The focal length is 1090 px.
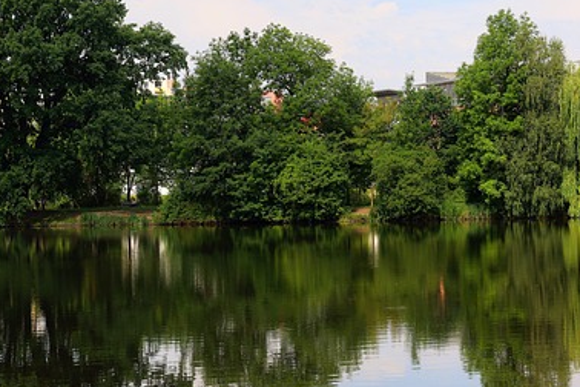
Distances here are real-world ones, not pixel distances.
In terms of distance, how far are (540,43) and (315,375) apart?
4809 cm

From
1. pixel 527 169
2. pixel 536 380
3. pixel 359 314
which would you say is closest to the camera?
pixel 536 380

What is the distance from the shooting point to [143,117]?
59.1 metres

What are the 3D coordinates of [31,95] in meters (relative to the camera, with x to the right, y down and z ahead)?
(-13.80, -5.20, 57.52)

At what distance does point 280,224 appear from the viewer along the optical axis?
61.3 m

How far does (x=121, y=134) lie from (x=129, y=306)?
35791 millimetres

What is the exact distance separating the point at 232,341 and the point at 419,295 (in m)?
6.81

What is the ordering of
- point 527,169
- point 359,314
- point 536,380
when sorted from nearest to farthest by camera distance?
point 536,380 < point 359,314 < point 527,169

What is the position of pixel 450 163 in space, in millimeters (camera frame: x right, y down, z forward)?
(8985, -1680, 61464)

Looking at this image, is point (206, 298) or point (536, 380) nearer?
point (536, 380)

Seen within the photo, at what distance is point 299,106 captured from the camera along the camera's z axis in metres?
63.5

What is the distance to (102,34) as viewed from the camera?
58944 mm

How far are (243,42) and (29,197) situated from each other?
615 inches

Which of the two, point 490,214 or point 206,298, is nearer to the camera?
point 206,298

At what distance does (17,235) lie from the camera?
173 ft

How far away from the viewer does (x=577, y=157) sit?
55.3 meters

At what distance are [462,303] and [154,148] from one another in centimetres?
4047

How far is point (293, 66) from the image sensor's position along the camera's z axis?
64364mm

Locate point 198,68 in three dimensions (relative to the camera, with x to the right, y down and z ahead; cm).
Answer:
(-517, -709, 6145)

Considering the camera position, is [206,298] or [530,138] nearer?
[206,298]

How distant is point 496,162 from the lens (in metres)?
58.1

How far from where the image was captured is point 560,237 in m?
41.3

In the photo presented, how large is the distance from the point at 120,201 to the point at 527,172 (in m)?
27.7
